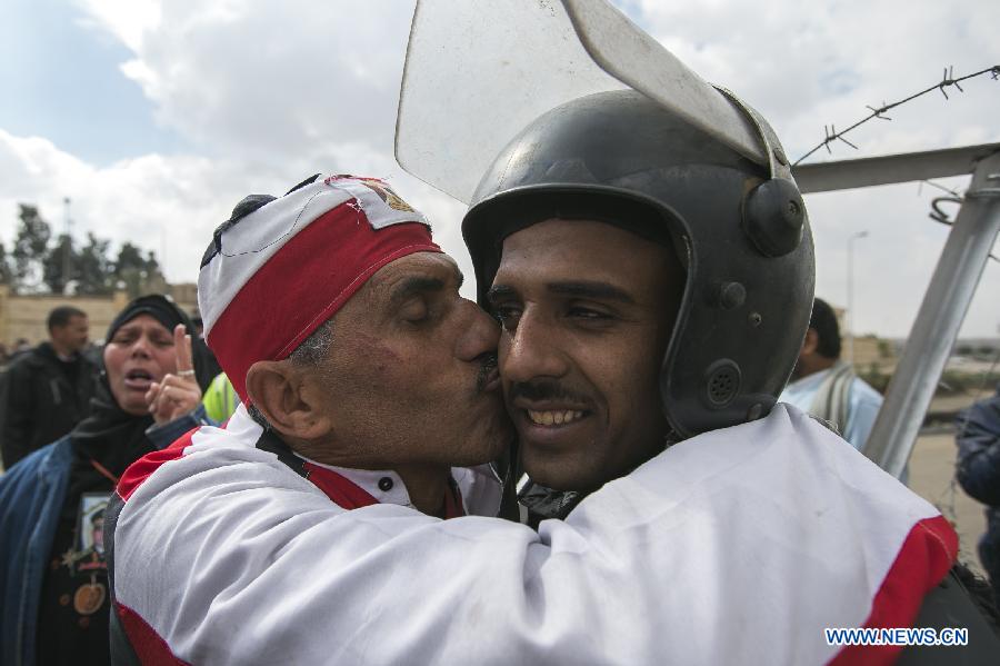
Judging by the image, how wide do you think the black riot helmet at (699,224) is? 29.1 cm
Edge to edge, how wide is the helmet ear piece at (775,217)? 5.4 cm
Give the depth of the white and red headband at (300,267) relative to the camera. 85.0 cm
